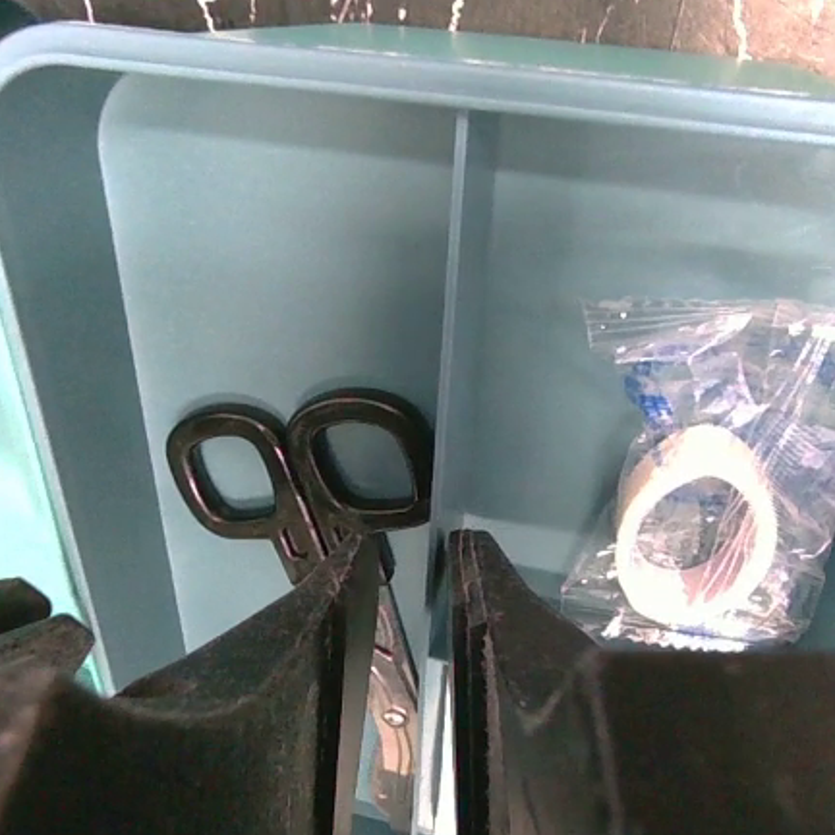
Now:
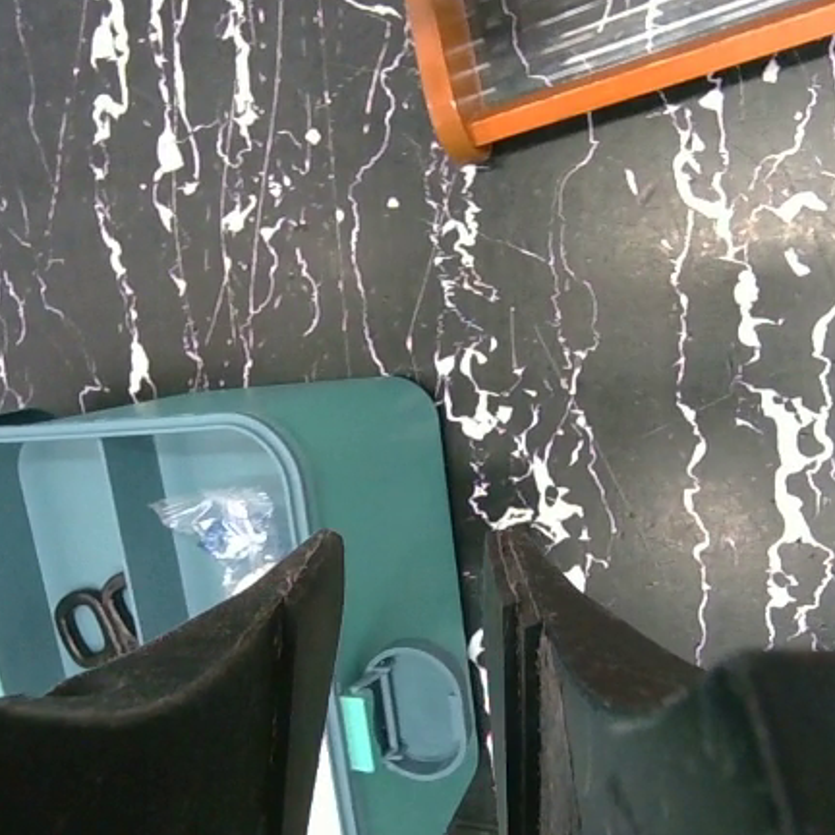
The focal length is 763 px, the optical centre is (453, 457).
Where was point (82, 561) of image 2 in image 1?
[240, 354]
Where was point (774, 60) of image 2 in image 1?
out of view
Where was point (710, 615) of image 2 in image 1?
out of view
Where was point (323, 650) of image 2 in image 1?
on the gripper
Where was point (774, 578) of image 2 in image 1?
out of view
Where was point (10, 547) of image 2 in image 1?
[89, 312]
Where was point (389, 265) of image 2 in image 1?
out of view
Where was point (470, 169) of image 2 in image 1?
out of view
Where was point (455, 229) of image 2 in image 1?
out of view
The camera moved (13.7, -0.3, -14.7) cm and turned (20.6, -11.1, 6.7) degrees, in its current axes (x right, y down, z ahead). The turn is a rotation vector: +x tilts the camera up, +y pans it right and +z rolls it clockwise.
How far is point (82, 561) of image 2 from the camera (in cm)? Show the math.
Match in image 1: (240, 354)
Lens distortion: small
Corrected for the turn = (240, 354) rotated by (-20.6, 11.1, -6.7) degrees = (397, 648)
Parallax in x = 397 - 82 = 315 px
Pixels from centre = 397 - 453 = -56 px
Depth = (focal length × move right - pixels from centre × move ahead) / parallax = (763 × 13.7 - (-56) × (-14.7)) / 315 = (10453.1 - 823.2) / 315 = 9629.9 / 315 = 30.6 cm
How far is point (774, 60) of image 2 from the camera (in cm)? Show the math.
Match in image 1: out of view, so can't triangulate
Depth by eye ≈ 26.8 cm
